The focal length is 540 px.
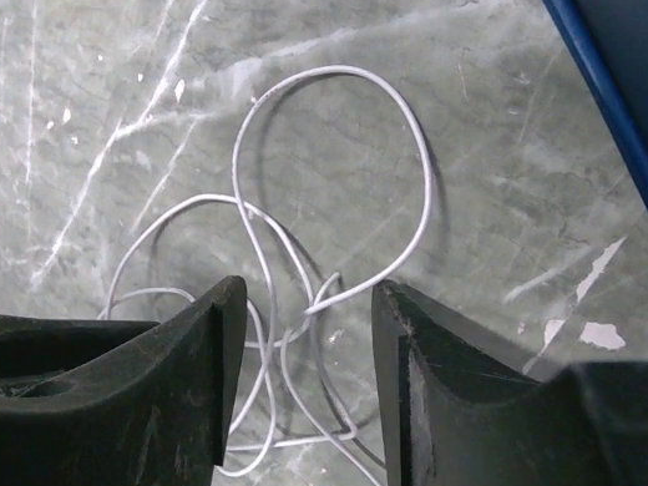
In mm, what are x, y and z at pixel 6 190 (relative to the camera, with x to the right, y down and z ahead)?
(-150, -25, 255)

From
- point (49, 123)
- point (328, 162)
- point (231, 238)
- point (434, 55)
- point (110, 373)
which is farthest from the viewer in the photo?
point (49, 123)

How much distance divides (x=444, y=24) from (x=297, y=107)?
48mm

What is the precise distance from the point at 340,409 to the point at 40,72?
180mm

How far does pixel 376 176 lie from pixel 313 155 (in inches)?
0.84

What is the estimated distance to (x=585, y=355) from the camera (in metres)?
0.127

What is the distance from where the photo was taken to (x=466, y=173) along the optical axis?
0.133 meters

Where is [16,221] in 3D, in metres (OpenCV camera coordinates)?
(-0.146, -0.010, 0.257)

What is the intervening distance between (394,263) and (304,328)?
41 mm

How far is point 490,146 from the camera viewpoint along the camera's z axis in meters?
0.128

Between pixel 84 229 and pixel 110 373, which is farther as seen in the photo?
pixel 84 229

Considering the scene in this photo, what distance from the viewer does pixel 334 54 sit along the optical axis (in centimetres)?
14.5

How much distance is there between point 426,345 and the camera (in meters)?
0.092

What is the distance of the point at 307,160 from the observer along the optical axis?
15.8 centimetres

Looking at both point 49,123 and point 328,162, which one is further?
point 49,123

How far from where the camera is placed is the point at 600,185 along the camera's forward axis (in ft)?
0.384

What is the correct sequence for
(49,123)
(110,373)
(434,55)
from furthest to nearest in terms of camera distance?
(49,123) → (434,55) → (110,373)

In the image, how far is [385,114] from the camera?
14.1 cm

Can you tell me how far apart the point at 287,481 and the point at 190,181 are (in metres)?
0.110

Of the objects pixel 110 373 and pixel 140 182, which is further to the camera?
pixel 140 182

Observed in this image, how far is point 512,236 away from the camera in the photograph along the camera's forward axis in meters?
0.130

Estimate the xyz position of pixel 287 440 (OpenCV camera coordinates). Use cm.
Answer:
(-1.3, 6.8, 18.8)
